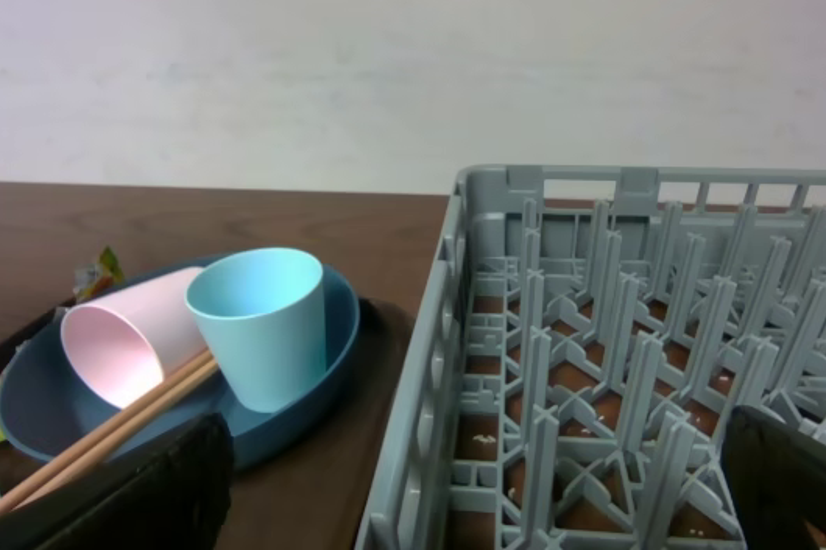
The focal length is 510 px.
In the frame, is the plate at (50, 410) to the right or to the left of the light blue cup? left
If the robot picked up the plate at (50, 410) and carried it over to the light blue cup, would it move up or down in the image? up
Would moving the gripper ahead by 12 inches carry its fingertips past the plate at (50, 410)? yes
